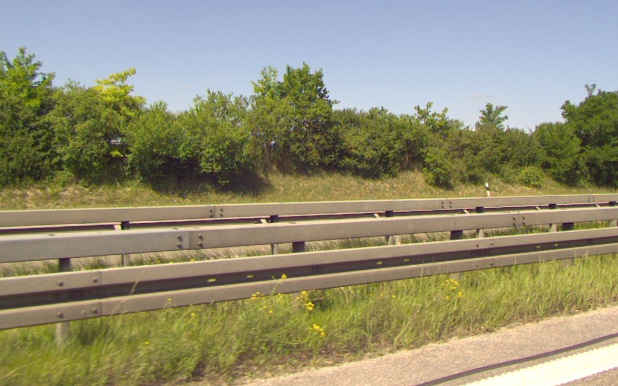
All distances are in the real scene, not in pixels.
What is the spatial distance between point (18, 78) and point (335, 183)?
65.5 ft

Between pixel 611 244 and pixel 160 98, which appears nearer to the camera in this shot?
pixel 611 244

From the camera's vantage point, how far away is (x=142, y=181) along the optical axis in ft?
102

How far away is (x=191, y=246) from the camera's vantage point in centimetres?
453

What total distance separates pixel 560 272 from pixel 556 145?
163 ft

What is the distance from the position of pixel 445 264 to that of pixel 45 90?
29.6 m

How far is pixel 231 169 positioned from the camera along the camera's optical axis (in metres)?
35.1

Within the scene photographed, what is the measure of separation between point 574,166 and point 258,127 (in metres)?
32.6

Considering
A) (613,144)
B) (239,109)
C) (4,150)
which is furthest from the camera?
(613,144)

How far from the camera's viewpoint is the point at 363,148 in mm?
40345

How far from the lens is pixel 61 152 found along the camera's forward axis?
28988 millimetres

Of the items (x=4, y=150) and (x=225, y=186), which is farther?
(x=225, y=186)

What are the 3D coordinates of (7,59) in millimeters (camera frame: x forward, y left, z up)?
(29938, 16405, 6953)

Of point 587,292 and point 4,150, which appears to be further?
point 4,150

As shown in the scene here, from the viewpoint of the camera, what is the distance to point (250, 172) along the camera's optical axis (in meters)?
35.8

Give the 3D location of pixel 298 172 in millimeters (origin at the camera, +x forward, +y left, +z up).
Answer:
(37526, 698, 1316)

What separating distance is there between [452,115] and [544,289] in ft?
141

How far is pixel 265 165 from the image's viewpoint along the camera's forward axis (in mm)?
36972

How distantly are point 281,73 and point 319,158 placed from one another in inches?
263

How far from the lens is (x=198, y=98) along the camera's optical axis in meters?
31.9

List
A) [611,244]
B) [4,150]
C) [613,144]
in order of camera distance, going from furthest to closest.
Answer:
[613,144], [4,150], [611,244]

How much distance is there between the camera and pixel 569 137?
165 feet

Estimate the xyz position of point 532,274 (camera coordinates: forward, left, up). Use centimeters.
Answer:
(616, -232, -81)
